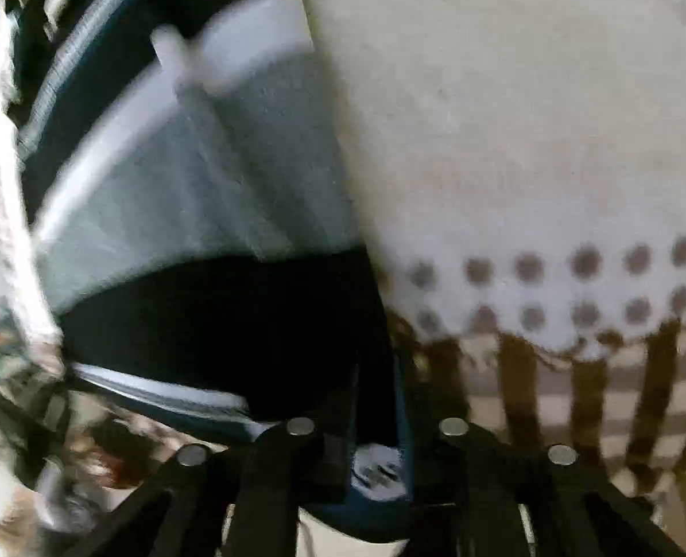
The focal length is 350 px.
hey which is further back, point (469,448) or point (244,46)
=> point (244,46)
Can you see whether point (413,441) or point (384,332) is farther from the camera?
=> point (384,332)
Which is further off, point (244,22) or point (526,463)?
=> point (244,22)
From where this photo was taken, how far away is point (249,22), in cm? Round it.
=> 8 cm
